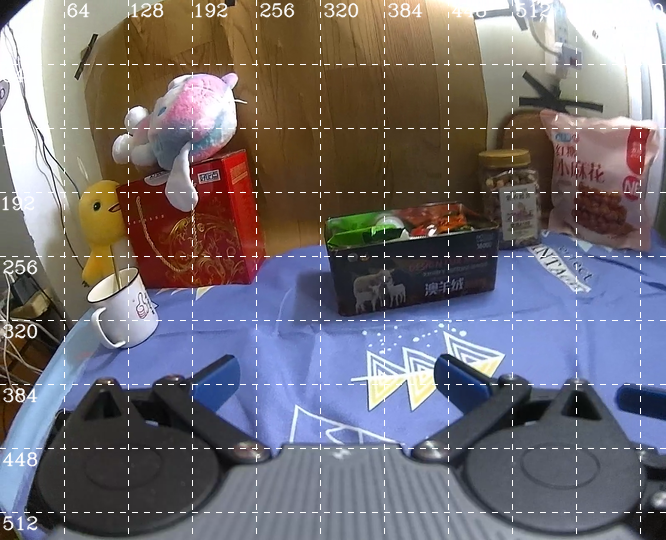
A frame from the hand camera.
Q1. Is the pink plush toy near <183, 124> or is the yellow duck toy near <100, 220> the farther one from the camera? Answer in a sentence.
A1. Of the pink plush toy near <183, 124> and the yellow duck toy near <100, 220>, the one with the larger depth is the yellow duck toy.

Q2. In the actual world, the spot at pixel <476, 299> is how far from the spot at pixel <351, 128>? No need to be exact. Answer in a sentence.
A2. The distance separating the spot at pixel <476, 299> and the spot at pixel <351, 128> is roughly 33 centimetres.

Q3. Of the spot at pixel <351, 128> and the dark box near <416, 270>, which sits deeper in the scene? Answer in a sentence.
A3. Of the pair the spot at pixel <351, 128> and the dark box near <416, 270>, the one farther out is the spot at pixel <351, 128>.

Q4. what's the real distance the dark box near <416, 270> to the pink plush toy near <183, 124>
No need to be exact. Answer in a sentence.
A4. The estimated distance from the pink plush toy near <183, 124> to the dark box near <416, 270> is 34 centimetres.

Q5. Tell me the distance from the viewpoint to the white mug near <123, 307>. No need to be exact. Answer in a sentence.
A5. From where the picture was taken, the white mug near <123, 307> is about 33 centimetres away.

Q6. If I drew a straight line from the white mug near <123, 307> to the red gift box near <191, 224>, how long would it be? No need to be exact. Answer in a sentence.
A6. Measured point to point, the white mug near <123, 307> and the red gift box near <191, 224> are 15 centimetres apart.

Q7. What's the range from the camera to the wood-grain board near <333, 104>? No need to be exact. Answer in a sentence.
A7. The wood-grain board near <333, 104> lies at roughly 43 centimetres from the camera.

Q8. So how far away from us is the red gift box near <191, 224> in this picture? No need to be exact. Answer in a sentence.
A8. The camera depth at the red gift box near <191, 224> is 40 centimetres.

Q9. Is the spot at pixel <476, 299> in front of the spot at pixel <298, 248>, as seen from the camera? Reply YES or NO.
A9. YES

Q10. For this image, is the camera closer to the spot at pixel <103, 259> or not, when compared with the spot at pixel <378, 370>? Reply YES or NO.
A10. NO

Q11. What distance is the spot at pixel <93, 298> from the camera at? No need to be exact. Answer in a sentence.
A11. The picture puts the spot at pixel <93, 298> at a depth of 33 centimetres.

